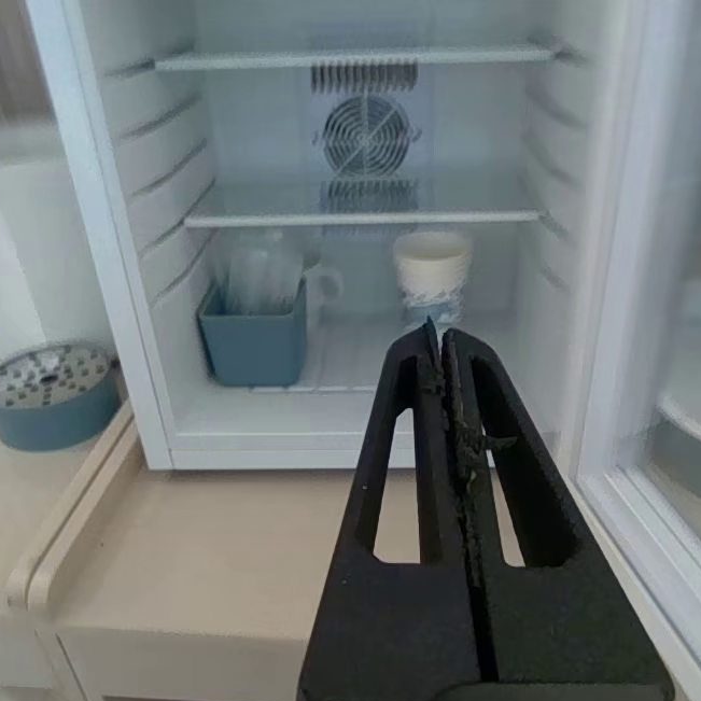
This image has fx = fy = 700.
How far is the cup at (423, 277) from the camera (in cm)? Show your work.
True size ≈ 6.1 cm
Edge pixels: (397, 276), (465, 280)
Size in pixels = √((465 - 397)² + (280 - 276)²) = 68 px
Depth = focal length · true size / size in pixels = 700 · 6.1 / 68 = 62.8 cm
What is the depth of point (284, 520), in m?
0.564
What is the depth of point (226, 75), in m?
0.635
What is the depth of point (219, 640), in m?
0.482
